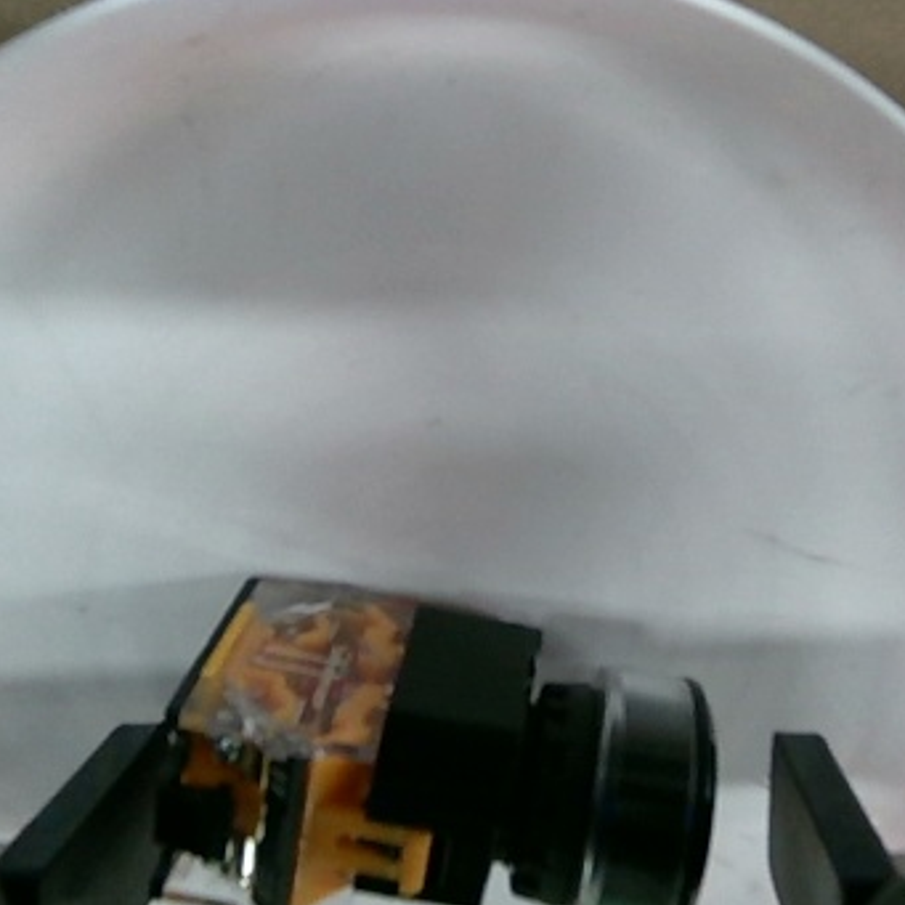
1. Is the orange switch at (436, 765) less than 0.078m away from the gripper tips or not? Reply YES or NO.
YES
